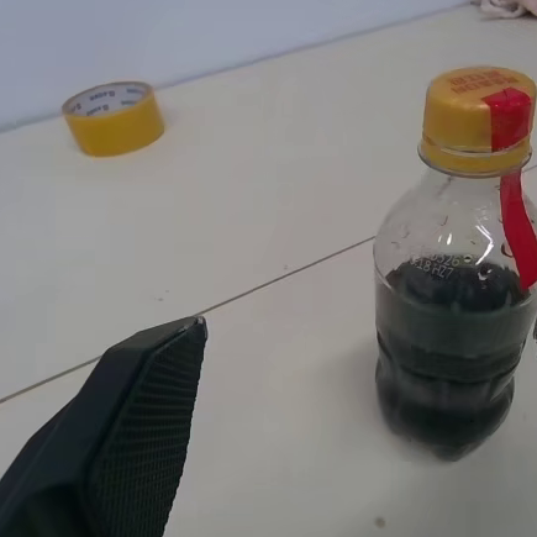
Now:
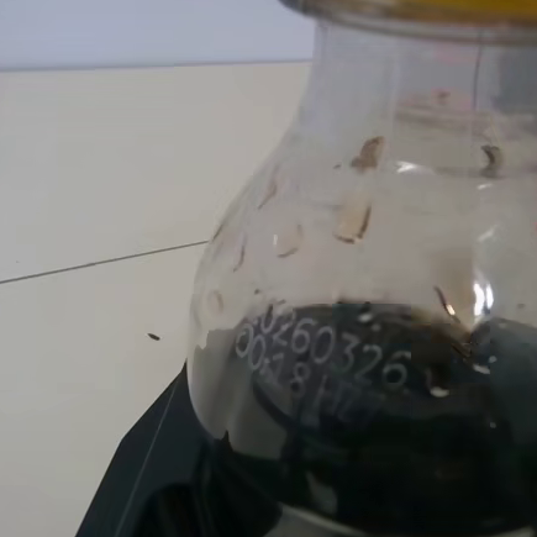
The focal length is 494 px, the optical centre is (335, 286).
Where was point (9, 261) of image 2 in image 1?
[317, 240]
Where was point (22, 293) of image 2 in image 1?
[345, 260]
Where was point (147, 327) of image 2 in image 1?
hidden
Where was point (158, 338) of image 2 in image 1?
hidden
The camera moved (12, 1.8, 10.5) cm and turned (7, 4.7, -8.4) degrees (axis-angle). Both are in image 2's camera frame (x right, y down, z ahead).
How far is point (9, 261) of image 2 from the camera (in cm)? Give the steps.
In image 1: (317, 240)
Lens distortion: too large to triangulate
Depth ≈ 23.6 cm
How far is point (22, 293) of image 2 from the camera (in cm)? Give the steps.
In image 1: (345, 260)
Lens distortion: small
Without the rotation = (345, 260) rotated by (-7, -4.7, 8.4) degrees = (304, 319)
Disparity in x = 304 - 22 = 282 px
Pixels from centre = 304 - 335 = -31 px
Depth = (focal length × move right - pixels from centre × move ahead) / disparity = (494 × 12 - (-31) × 10.5) / 282 = (5928 - (-325.5)) / 282 = 6253.5 / 282 = 22.2 cm
